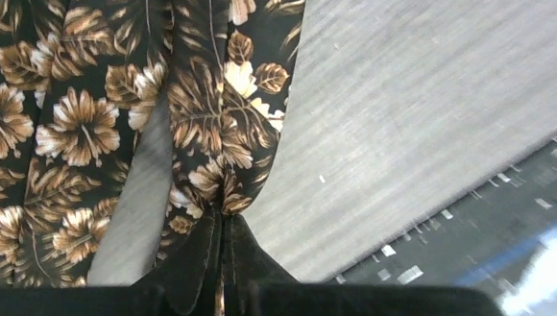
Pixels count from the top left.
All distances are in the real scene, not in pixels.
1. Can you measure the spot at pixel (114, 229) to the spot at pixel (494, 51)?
Approx. 14.9 centimeters
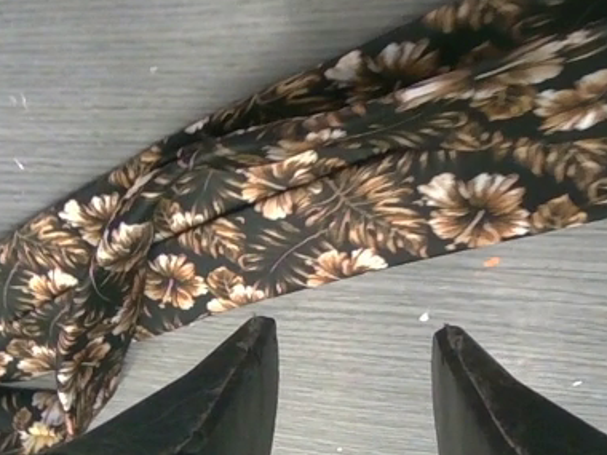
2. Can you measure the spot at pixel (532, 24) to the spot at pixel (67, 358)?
Approx. 16.1 centimeters
